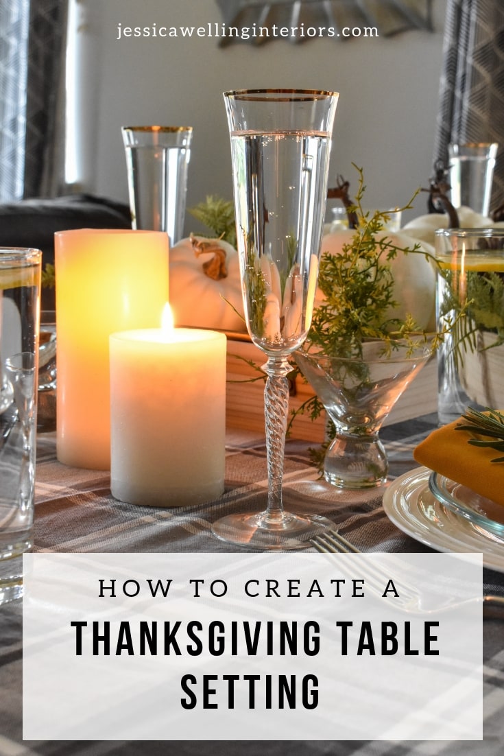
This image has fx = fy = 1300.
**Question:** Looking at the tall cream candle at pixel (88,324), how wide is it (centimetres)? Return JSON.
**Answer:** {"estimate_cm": 6.4}

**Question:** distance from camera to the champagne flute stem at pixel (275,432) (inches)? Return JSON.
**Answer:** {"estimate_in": 28.9}

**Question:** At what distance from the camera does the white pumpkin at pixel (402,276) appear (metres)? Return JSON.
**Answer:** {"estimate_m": 0.926}

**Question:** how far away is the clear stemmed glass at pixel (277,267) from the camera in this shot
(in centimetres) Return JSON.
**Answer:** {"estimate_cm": 71.1}

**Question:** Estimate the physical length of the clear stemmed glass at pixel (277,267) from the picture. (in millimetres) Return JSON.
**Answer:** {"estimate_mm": 249}

